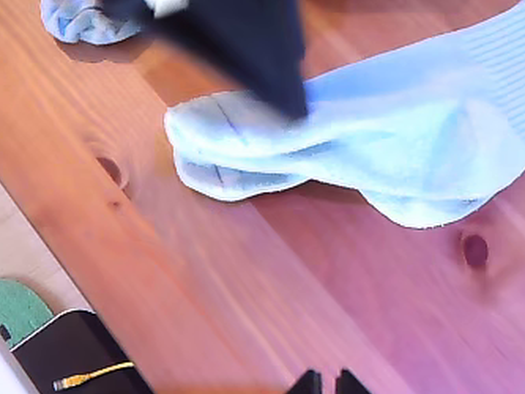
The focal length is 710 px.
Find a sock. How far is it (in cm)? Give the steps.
Pixel: (429, 125)
Edge pixels: (411, 46), (467, 213)
Span in the image = sqrt((467 - 411)^2 + (213 - 46)^2) = 176 px
Physical span: about 7.9 cm
Distance = focal length * physical span / span in the image = 710 * 7.9 / 176 = 31.9 cm
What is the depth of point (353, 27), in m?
0.37
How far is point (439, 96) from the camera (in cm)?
31.8
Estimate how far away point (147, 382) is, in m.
0.31
